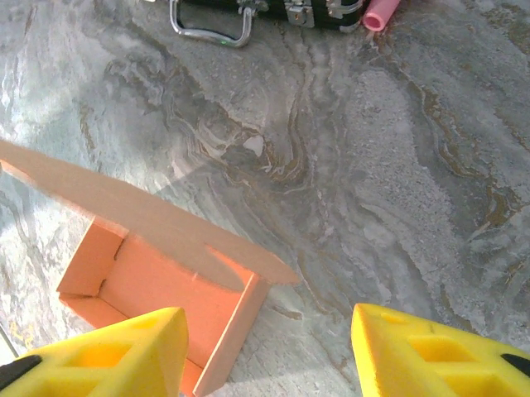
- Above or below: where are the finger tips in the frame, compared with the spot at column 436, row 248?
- Below.
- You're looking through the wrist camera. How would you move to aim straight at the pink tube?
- 9.7cm right, then 9.7cm up.
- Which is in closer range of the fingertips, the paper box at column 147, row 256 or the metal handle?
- The paper box.
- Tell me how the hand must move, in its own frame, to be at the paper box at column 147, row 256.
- 10.8cm left, then 10.1cm down, then 17.4cm forward.
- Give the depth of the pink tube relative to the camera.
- 28.3cm.
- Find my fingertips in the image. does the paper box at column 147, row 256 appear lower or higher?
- Higher.
